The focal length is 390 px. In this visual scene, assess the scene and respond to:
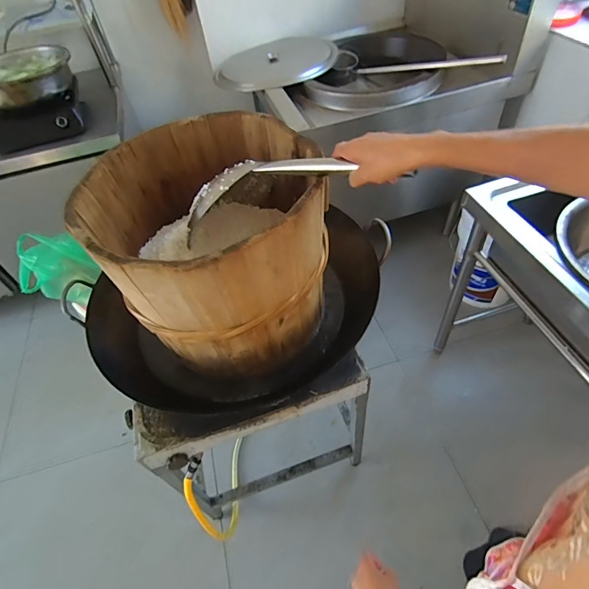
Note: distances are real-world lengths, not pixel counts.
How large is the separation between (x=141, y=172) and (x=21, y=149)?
92.3 cm

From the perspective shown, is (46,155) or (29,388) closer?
(46,155)

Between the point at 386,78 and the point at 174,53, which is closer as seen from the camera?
the point at 386,78

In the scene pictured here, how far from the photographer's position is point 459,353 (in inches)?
57.25

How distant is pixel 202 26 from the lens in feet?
5.639

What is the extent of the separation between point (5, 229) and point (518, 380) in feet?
6.469

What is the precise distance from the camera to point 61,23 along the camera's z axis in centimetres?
145.1

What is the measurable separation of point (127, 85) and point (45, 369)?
4.424ft

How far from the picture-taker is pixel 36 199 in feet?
4.706

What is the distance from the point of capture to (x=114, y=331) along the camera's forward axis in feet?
2.459

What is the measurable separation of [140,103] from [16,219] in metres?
0.832

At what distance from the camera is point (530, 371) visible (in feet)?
4.384

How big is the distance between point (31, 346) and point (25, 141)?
0.807 metres

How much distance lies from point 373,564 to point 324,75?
1.607 metres

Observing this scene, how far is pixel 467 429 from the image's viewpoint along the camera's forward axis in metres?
1.352

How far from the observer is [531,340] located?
133.5cm

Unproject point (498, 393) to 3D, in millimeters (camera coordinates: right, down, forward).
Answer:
(726, 352, 1371)

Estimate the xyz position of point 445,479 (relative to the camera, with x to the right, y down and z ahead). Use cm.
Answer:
(49.8, 61.1, 127.3)

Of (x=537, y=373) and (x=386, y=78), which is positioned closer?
(x=537, y=373)

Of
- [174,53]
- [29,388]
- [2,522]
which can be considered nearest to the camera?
[2,522]

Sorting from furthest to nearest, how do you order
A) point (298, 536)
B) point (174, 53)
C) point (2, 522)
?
point (174, 53) → point (2, 522) → point (298, 536)

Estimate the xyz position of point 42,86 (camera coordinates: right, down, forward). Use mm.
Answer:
(-851, -703, 1301)

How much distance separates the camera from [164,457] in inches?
30.44
